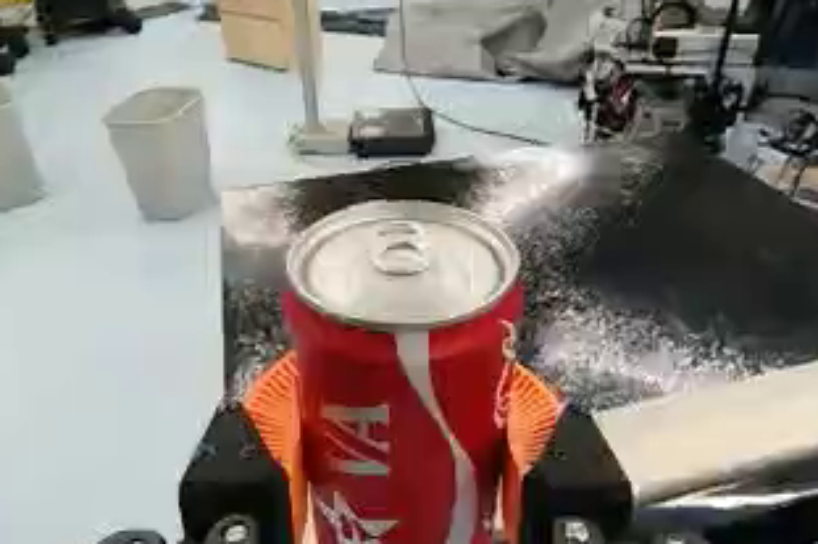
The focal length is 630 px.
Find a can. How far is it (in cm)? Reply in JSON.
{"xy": [403, 437], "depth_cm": 14.4}
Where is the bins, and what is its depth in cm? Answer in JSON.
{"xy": [167, 158], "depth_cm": 207.6}
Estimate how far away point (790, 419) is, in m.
0.327
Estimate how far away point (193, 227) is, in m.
2.135
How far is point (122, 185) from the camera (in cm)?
243.2
